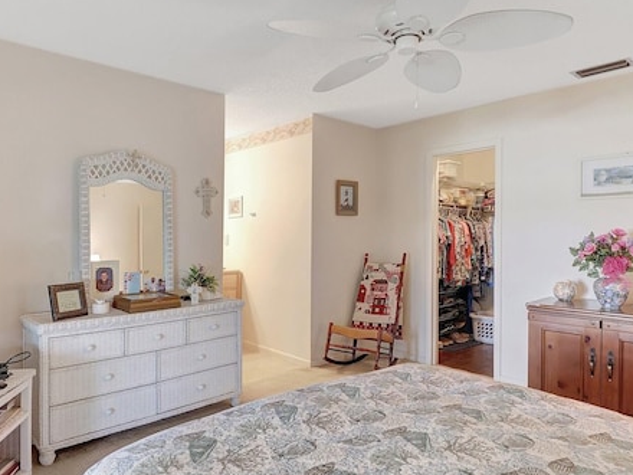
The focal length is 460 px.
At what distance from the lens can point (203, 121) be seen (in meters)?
3.58

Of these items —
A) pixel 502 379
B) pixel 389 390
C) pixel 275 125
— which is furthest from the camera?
pixel 275 125

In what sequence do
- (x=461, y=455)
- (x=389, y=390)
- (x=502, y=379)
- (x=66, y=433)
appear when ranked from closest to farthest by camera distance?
(x=461, y=455) < (x=389, y=390) < (x=66, y=433) < (x=502, y=379)

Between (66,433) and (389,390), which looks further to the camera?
(66,433)

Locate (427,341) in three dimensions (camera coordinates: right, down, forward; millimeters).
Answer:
(1092, 1035, 4498)

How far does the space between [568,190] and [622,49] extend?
105cm

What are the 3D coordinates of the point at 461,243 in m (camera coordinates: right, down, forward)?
(1.56, 0.08, 5.05)

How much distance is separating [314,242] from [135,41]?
2314 millimetres

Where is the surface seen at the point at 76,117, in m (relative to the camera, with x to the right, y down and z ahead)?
(-1.55, -0.77, 2.93)

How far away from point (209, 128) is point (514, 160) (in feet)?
8.27

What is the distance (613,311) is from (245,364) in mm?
3052

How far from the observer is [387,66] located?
10.3 feet

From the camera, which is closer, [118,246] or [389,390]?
[389,390]

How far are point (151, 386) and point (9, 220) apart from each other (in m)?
1.31

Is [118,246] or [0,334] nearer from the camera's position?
[0,334]

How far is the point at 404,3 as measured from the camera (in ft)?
5.54

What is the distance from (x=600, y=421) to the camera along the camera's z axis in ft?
5.05

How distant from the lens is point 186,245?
3464 mm

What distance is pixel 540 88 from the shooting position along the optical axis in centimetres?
370

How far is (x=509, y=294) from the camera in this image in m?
3.91

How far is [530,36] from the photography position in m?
1.92

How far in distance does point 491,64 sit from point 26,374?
3337 mm

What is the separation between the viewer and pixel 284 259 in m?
4.64
